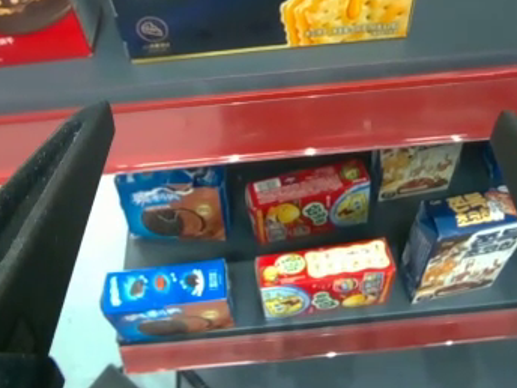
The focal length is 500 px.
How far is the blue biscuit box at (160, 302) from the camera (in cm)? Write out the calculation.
True size ≈ 12.6 cm
Opposite edges: (103, 310), (227, 294)
Size in pixels = sqrt((227 - 103)^2 + (310 - 294)^2) = 125 px
Depth = focal length * true size / size in pixels = 500 * 12.6 / 125 = 50.4 cm
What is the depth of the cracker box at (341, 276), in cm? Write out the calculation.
True size ≈ 14.3 cm
Opposite edges: (260, 289), (394, 268)
Size in pixels = sqrt((394 - 260)^2 + (289 - 268)^2) = 136 px
Depth = focal length * true size / size in pixels = 500 * 14.3 / 136 = 52.6 cm
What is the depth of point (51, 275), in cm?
9.3
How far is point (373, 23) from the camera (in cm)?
26.1
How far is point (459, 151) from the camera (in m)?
0.60
